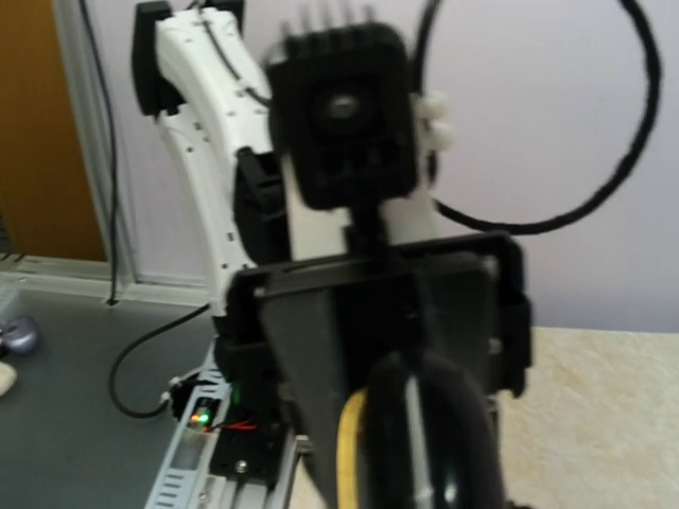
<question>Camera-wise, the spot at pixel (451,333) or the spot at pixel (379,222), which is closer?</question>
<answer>the spot at pixel (451,333)</answer>
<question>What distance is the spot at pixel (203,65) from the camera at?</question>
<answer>36.3 cm</answer>
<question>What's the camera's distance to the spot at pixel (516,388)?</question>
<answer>18.1 cm</answer>
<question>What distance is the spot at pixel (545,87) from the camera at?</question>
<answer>57.2 cm</answer>
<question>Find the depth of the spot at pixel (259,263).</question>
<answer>30.3 cm</answer>
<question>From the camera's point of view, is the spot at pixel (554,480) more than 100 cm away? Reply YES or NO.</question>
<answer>NO</answer>
